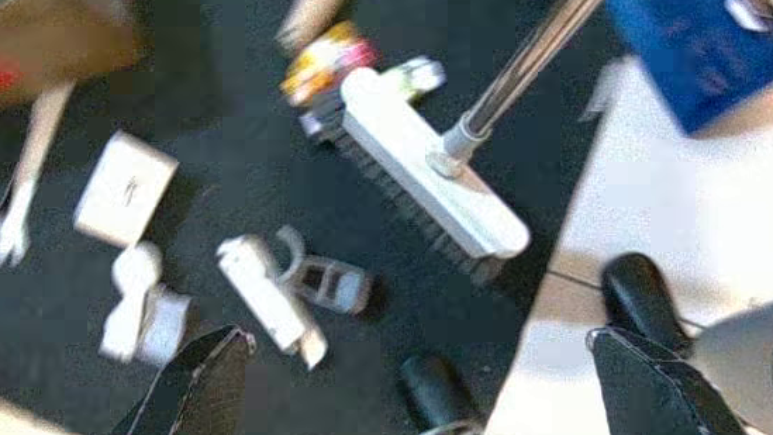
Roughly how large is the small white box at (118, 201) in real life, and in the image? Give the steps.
Physical size ~ 11.6 cm
Edge pixels: (100, 238), (147, 145)
Apparent size = sqrt((147 - 100)**2 + (238 - 145)**2) = 104 px
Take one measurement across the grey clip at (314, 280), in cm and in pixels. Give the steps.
Physical size ~ 5.2 cm
Edge pixels: (304, 297), (327, 259)
Apparent size = sqrt((327 - 304)**2 + (297 - 259)**2) = 44 px
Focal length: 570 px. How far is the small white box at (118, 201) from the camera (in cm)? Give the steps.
Distance = focal length * physical size / apparent size = 570 * 11.6 / 104 = 63.6 cm
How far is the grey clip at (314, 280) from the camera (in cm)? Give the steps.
Distance = focal length * physical size / apparent size = 570 * 5.2 / 44 = 67.4 cm
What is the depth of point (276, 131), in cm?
66.5
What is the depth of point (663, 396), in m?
0.084
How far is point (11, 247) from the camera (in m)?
0.697
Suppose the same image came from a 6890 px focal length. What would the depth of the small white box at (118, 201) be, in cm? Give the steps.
Distance = focal length * physical size / apparent size = 6890 * 11.6 / 104 = 768.5 cm
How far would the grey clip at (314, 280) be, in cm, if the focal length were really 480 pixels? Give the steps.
Distance = focal length * physical size / apparent size = 480 * 5.2 / 44 = 56.7 cm
